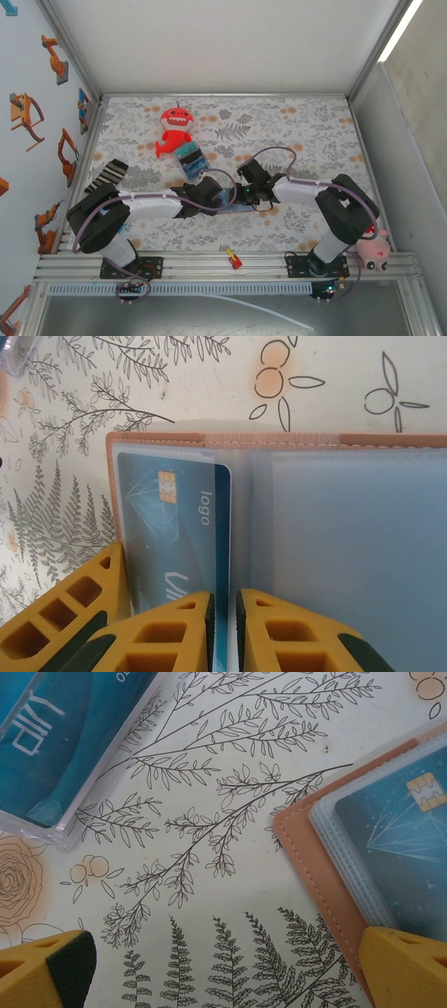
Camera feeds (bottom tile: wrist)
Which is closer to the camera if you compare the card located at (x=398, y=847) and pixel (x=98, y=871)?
The card located at (x=398, y=847).
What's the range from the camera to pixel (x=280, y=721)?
Approximately 0.113 m.
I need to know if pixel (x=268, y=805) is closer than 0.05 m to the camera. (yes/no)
No.
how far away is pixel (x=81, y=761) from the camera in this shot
Approximately 0.111 m.
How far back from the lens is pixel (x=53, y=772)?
Approximately 0.107 m.
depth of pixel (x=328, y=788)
Approximately 0.106 m.
